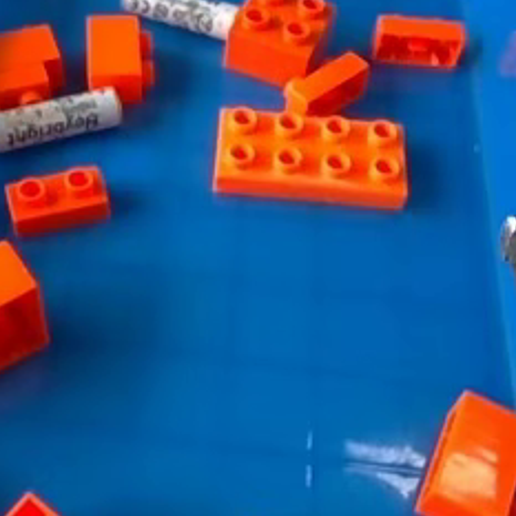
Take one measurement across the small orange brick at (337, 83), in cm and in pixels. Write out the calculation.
Real span ≈ 3.0 cm
Edge pixels: (286, 109), (368, 69)
Apparent span = √((368 - 286)² + (109 - 69)²) = 91 px
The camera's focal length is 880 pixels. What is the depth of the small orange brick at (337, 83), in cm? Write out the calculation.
Distance = focal length · real span / apparent span = 880 · 3.0 / 91 = 29.0 cm
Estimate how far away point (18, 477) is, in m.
0.213
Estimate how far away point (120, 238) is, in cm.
25.7
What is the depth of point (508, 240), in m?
0.100
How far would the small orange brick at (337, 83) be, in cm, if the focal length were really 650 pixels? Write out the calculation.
Distance = focal length · real span / apparent span = 650 · 3.0 / 91 = 21.4 cm
